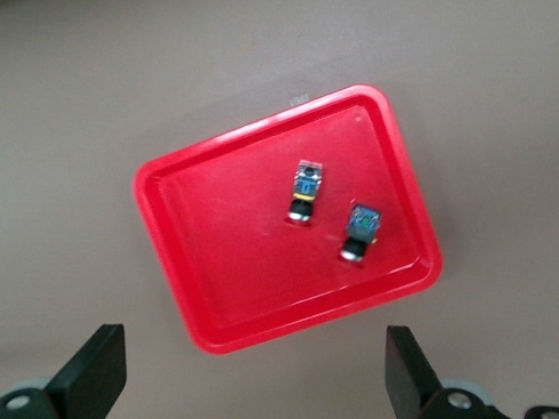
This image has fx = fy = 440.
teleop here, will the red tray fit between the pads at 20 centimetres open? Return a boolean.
False
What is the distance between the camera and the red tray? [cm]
Roughly 57.6 centimetres
